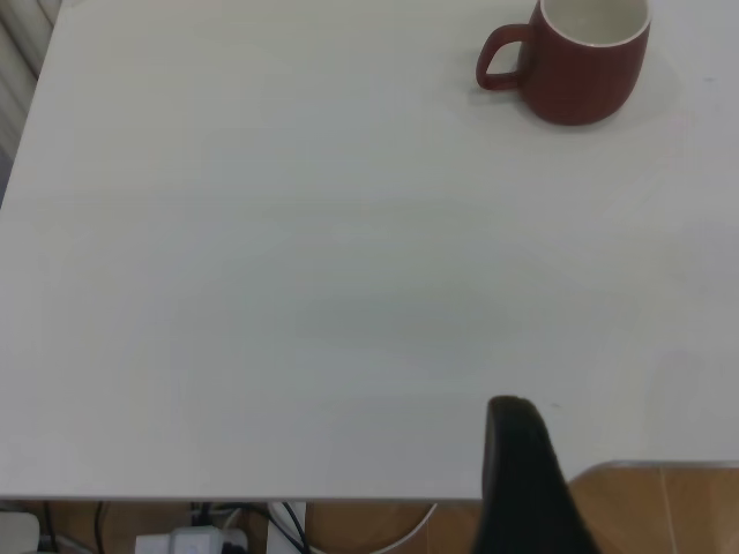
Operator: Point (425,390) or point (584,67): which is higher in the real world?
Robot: point (584,67)
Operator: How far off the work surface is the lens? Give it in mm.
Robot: roughly 475 millimetres
